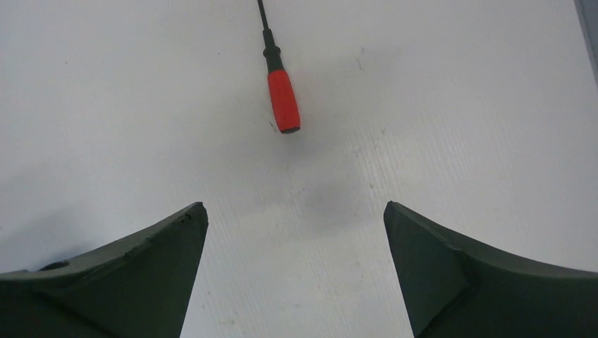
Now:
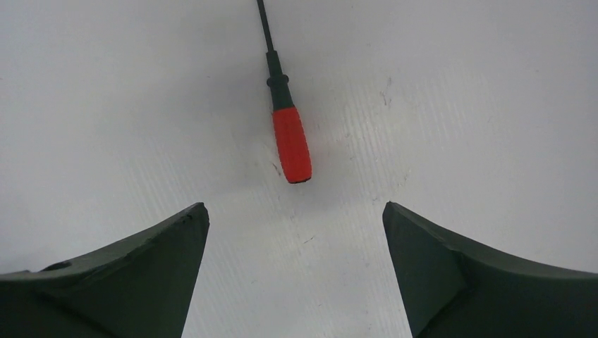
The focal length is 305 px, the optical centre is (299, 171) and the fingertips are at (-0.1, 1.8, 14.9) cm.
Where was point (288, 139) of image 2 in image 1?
[279, 93]
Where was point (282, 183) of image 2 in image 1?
[277, 137]
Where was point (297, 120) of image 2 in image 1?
[287, 80]
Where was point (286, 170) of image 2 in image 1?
[278, 120]
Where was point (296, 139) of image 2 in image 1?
[286, 95]
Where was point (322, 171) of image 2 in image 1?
[311, 127]
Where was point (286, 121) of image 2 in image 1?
[278, 81]
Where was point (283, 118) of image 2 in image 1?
[275, 79]
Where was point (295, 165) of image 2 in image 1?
[284, 115]
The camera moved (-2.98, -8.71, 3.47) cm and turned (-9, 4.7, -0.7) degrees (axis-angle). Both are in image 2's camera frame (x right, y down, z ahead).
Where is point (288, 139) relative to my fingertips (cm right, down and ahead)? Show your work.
Match in image 1: (279, 93)
Lens distortion: small
Corrected for the turn = (279, 93) rotated by (9, -4.7, 0.7) degrees = (253, 38)
Disparity in y = 38 - 139 = -101 px
Pixels from centre = 38 - 171 = -133 px
Depth = (focal length · move down - pixels from centre · move ahead) / disparity = (305 · (-8.71) - (-133) · 3.47) / (-101) = (-2656.55 - (-461.51)) / (-101) = -2195.04 / (-101) = 21.7 cm
Right of the camera = (x - centre x) · depth / focal length = (288 - 299) · 21.7 / 305 = -0.8 cm
Down from the camera = (y - centre y) · depth / focal length = (139 - 171) · 21.7 / 305 = -2.3 cm
Offset = (right, down, depth) - fingertips = (-0.8, -2.3, 21.7) - (-0.1, 1.8, 14.9) = (-0.7, -4.1, 6.8) cm
Between the fingers? no
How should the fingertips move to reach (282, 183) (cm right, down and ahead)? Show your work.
Match in image 1: (277, 137)
Lens distortion: small
Corrected for the turn = (277, 137) rotated by (9, -4.7, 0.7) degrees = (251, 86)
Disparity in y = 86 - 183 = -97 px
Pixels from centre = 86 - 171 = -85 px
Depth = (focal length · move down - pixels from centre · move ahead) / disparity = (305 · (-8.71) - (-85) · 3.47) / (-97) = (-2656.55 - (-294.95)) / (-97) = -2361.6 / (-97) = 24.3 cm
Right of the camera = (x - centre x) · depth / focal length = (282 - 299) · 24.3 / 305 = -1.4 cm
Down from the camera = (y - centre y) · depth / focal length = (183 - 171) · 24.3 / 305 = 1.0 cm
Offset = (right, down, depth) - fingertips = (-1.4, 1.0, 24.3) - (-0.1, 1.8, 14.9) = (-1.3, -0.8, 9.4) cm
Between the fingers? no
